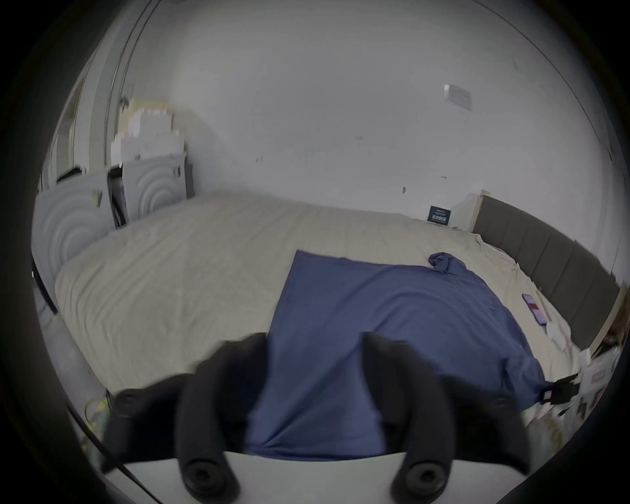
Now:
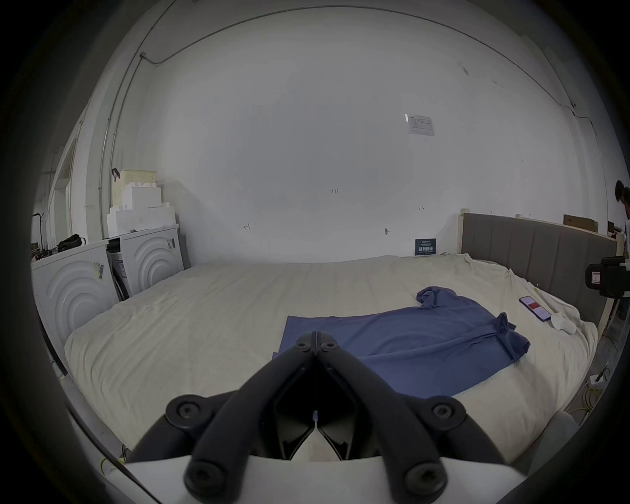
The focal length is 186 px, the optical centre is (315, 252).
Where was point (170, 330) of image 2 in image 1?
[166, 255]
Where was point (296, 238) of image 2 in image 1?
[310, 178]
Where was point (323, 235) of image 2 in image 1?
[339, 179]
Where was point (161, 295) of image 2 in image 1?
[160, 221]
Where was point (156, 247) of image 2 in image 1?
[160, 175]
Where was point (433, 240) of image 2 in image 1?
[448, 212]
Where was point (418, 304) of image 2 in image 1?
[430, 266]
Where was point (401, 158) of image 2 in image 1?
[434, 122]
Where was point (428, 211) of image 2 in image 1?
[450, 182]
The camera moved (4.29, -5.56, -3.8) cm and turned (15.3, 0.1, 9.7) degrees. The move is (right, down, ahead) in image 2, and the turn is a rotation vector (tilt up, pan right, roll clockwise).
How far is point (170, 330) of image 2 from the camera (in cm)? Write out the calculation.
In image 1: (166, 255)
Lens distortion: too large to triangulate
Depth by eye ≈ 44.7 cm
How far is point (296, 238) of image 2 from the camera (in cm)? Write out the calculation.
In image 1: (310, 178)
Lens distortion: small
With the camera's turn undone = (310, 178) rotated by (-15.3, -0.1, -9.7) degrees = (302, 233)
Shift in x = 302 - 296 = 6 px, too small to triangulate
Depth by eye ≈ 126.3 cm
